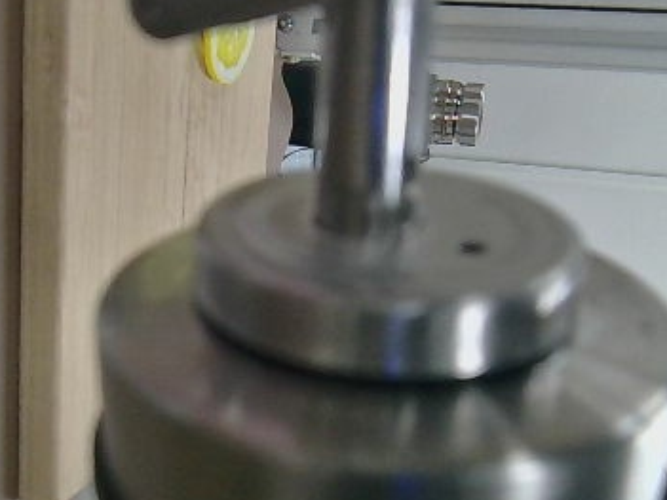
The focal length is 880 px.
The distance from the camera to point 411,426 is 8.0 in.
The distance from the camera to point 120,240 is 13.2 in.
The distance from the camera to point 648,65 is 20.3 in.
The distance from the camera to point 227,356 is 8.6 in.
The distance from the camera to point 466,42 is 20.8 in.
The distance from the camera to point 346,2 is 7.4 in.
